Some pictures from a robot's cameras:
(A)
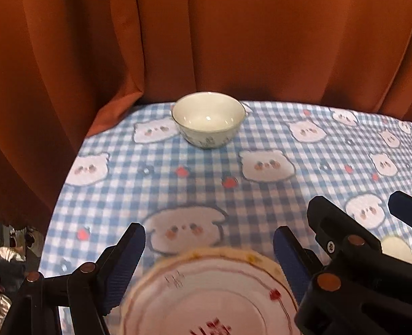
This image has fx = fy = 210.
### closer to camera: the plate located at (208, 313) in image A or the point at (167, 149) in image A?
plate located at (208, 313) in image A

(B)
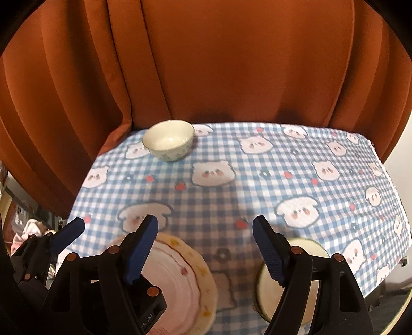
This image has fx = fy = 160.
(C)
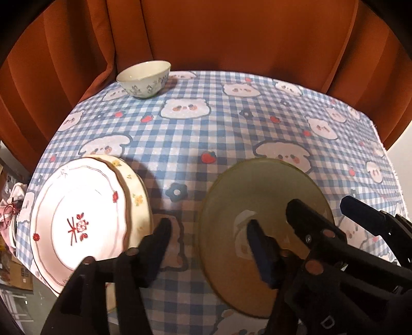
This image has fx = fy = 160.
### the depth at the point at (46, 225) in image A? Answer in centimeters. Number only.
75

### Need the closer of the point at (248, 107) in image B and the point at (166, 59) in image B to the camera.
point at (166, 59) in image B

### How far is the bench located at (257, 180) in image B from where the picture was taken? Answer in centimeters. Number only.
35

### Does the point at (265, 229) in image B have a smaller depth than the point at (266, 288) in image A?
Yes.

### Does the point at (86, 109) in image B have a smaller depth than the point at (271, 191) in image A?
No.

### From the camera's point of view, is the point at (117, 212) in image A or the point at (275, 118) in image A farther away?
point at (275, 118) in image A

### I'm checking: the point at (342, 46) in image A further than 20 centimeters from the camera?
Yes.

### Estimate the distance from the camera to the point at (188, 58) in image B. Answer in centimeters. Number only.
32

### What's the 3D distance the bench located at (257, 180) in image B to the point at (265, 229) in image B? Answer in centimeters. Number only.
27

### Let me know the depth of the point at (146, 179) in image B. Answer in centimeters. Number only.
37

